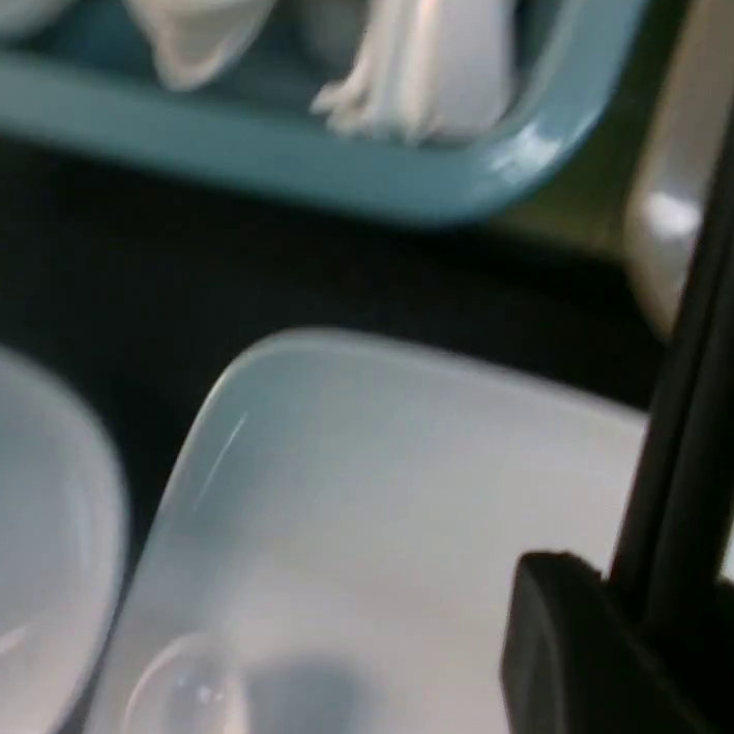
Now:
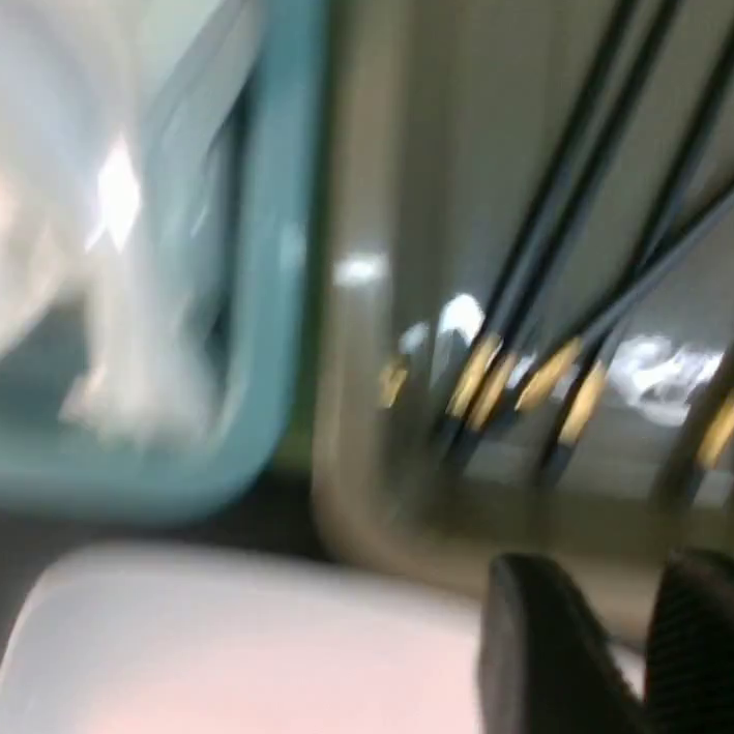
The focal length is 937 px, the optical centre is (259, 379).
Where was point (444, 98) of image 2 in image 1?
out of view
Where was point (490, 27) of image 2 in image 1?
out of view
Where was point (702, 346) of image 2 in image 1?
out of view
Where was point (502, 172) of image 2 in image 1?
out of view
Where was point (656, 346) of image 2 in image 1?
out of view
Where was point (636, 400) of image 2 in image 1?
out of view
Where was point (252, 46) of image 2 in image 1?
out of view
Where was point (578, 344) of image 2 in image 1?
out of view
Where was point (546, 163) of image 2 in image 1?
out of view
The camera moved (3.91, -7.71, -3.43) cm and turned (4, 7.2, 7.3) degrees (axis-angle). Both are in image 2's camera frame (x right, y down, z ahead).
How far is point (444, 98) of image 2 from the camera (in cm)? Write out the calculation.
Match in image 1: out of view, so can't triangulate
Depth by eye ~ 31.9 cm
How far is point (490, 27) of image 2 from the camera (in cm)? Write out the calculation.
Match in image 1: out of view, so can't triangulate
Depth by eye ~ 31.9 cm
